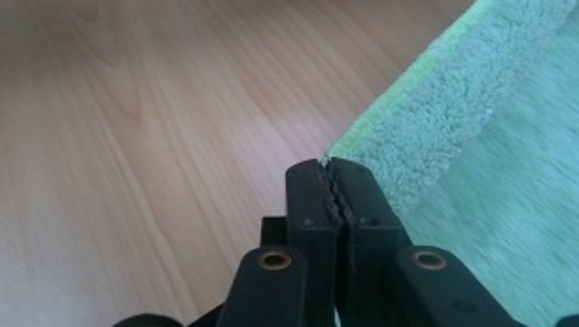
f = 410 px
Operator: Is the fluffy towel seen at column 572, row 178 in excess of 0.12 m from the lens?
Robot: yes
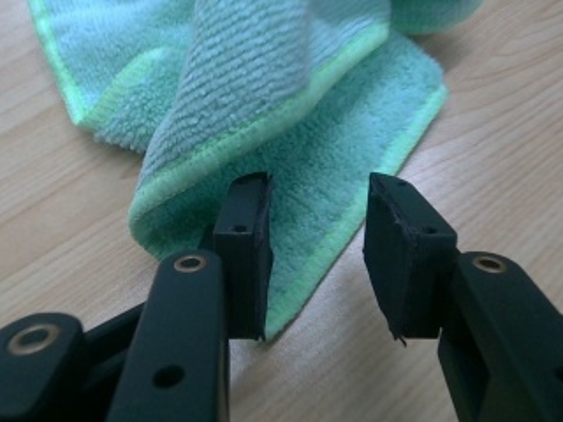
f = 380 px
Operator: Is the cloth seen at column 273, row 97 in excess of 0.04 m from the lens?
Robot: yes
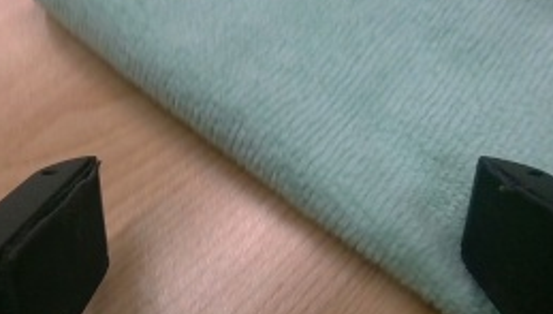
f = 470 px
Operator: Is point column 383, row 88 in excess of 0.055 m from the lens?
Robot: yes
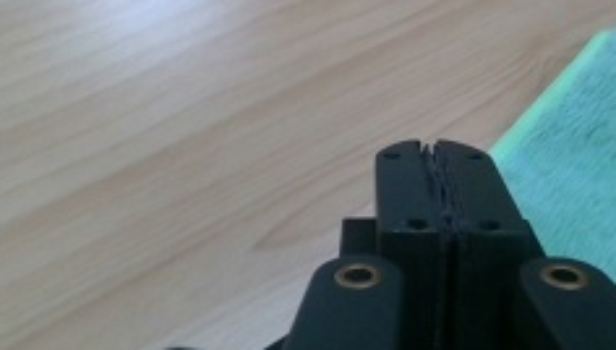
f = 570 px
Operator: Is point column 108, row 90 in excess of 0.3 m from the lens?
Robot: no
